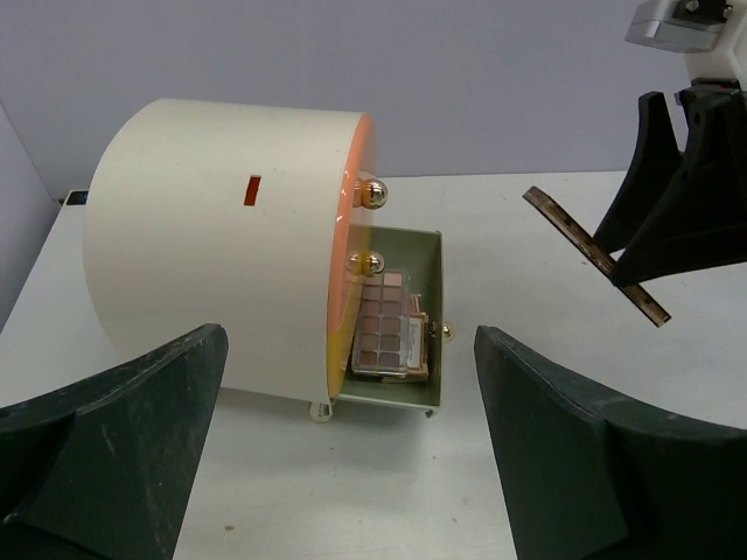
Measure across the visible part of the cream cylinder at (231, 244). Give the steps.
Real size ≈ 17.0 cm
Endpoints: (84, 227), (349, 259)
Apparent size = sqrt((349 - 84)^2 + (259 - 227)^2) = 267 px
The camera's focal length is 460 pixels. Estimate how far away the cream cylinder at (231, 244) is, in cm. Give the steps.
Depth = focal length * real size / apparent size = 460 * 17.0 / 267 = 29.3 cm
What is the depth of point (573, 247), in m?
0.64
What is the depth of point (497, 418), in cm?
12.5
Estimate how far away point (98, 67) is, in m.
0.56
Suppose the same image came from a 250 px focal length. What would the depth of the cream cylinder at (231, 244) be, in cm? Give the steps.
Depth = focal length * real size / apparent size = 250 * 17.0 / 267 = 15.9 cm
